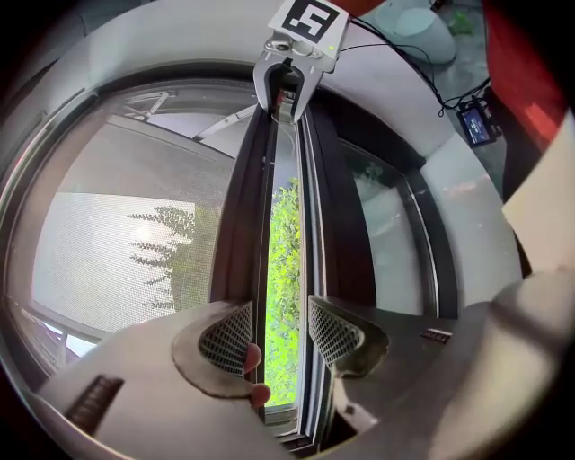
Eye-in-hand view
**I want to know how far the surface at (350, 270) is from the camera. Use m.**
about 0.142 m

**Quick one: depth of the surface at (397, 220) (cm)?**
about 61.8 cm

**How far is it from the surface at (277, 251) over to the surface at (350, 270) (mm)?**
about 500 mm

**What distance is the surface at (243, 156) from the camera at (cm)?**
about 12.7 cm

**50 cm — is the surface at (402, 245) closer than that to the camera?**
no

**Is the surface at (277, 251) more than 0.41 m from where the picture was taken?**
yes

